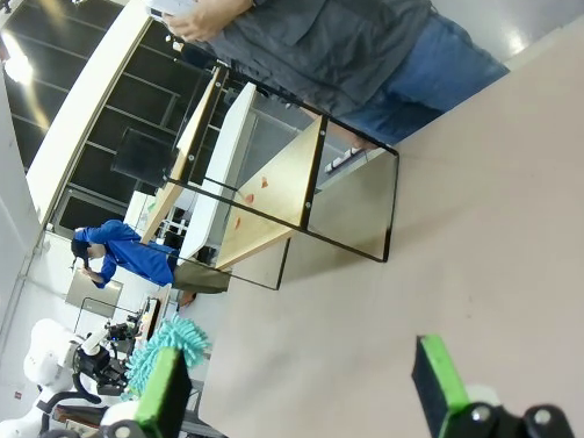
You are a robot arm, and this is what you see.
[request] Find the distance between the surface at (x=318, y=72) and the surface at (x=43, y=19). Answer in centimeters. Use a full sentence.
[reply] The vector from the surface at (x=318, y=72) to the surface at (x=43, y=19) has a length of 585.8 centimeters.
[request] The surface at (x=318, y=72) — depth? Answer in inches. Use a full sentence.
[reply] Seen from the camera, the surface at (x=318, y=72) lies at a depth of 29.8 inches.
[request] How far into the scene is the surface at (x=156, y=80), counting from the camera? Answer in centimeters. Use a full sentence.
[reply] The camera sees the surface at (x=156, y=80) at a depth of 512.5 centimeters.
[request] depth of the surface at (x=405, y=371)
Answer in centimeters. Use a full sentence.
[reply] The surface at (x=405, y=371) sits 51.1 centimeters from the camera.
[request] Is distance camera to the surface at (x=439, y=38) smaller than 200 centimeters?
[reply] yes
